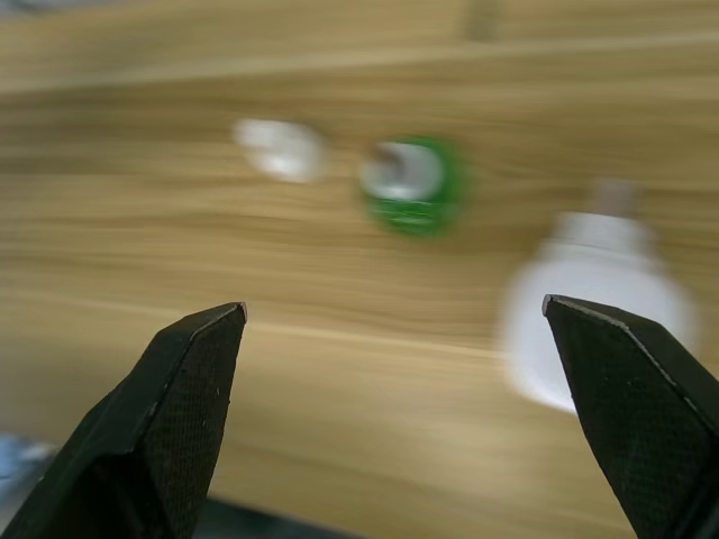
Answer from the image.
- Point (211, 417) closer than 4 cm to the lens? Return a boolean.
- false
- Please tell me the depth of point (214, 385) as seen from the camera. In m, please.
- I'd say 0.082 m.
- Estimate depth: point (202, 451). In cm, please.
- Estimated at 7.7 cm.
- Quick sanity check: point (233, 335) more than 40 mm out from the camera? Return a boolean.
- true
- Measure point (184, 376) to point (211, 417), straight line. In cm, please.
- That's roughly 1.6 cm.
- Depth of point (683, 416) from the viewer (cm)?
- 6.1 cm, roughly.
